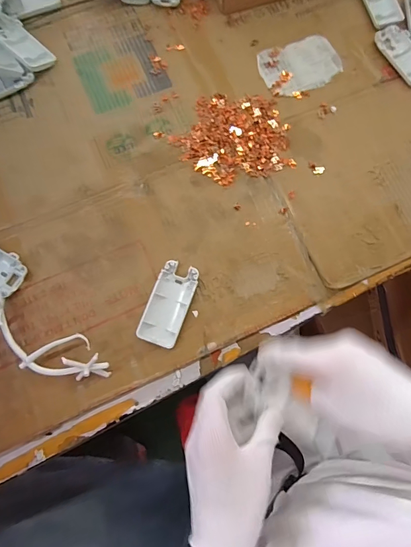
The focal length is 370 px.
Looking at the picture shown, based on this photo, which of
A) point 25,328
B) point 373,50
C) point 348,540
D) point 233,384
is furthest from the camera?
point 373,50

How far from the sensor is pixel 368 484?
335 millimetres

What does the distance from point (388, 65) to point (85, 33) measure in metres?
0.436

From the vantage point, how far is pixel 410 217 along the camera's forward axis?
45.4 centimetres

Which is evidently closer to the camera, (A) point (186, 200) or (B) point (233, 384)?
(B) point (233, 384)

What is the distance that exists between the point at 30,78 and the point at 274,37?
0.345 meters

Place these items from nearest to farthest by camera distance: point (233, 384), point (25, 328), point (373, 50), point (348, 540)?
point (348, 540) → point (233, 384) → point (25, 328) → point (373, 50)

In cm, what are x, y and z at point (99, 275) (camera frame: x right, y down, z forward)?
(-12.6, 0.1, 44.9)

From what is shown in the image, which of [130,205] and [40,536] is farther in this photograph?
[40,536]

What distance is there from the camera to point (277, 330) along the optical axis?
1.440 feet

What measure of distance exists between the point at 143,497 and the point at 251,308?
0.313 m

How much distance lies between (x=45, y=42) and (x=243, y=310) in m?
0.461

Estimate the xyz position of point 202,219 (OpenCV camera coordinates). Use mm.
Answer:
(-4, -69, 458)

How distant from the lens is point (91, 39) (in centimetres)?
50.2

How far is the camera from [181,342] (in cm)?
43.4

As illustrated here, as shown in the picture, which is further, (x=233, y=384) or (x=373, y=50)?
(x=373, y=50)

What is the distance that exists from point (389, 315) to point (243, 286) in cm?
43.3

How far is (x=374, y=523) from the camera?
283 mm

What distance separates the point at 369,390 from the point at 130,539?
0.391 metres

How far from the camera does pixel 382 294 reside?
2.443 ft

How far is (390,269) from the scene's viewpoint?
1.463 feet

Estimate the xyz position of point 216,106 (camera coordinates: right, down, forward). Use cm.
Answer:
(1.5, -22.5, 47.4)

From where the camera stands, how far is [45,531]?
1.749 ft
